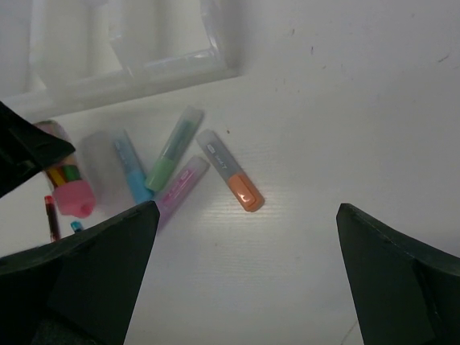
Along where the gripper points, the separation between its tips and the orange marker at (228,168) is 16.9 cm.
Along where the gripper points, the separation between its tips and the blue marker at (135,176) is 17.3 cm.
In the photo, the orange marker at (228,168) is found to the left of the gripper.
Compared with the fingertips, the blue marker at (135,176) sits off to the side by 15.4 cm left.
